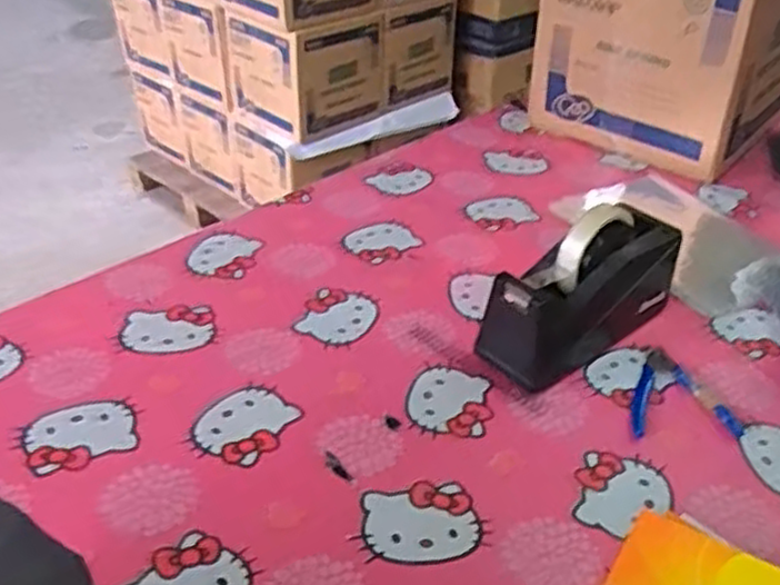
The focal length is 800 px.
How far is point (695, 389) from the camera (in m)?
0.683
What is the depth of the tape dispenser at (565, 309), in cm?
71.4
